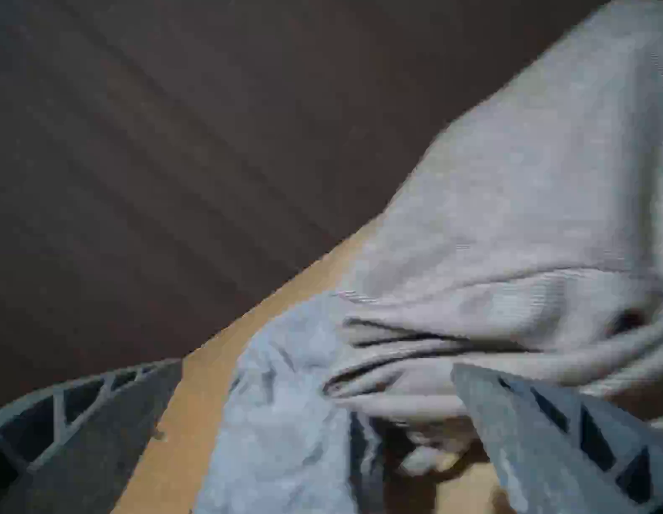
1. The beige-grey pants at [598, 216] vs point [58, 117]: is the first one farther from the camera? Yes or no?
no
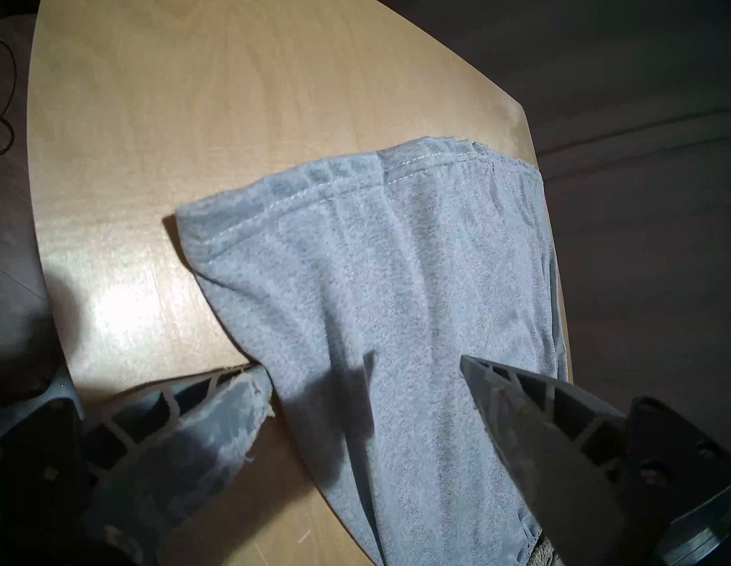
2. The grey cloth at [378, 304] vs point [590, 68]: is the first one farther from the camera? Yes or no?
no
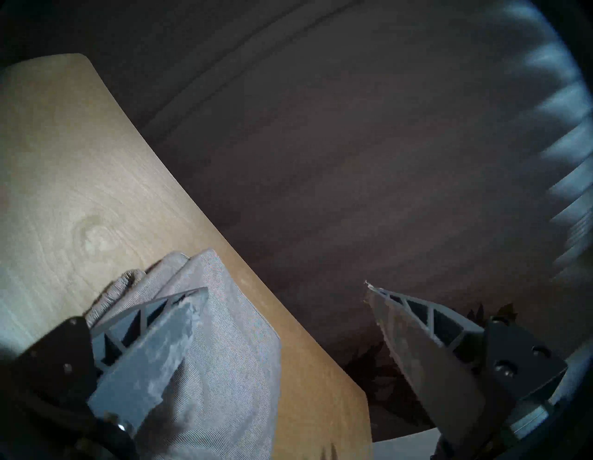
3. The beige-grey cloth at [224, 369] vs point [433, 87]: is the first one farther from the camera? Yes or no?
no
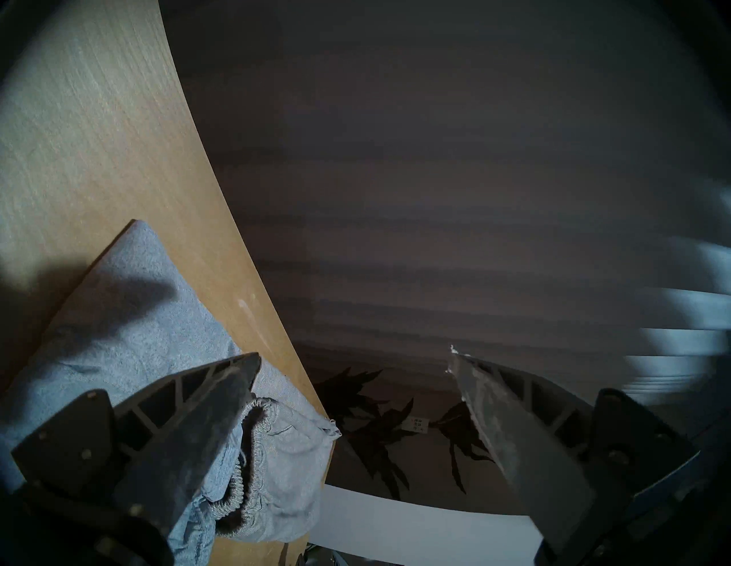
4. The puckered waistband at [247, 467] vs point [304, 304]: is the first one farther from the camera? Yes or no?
no
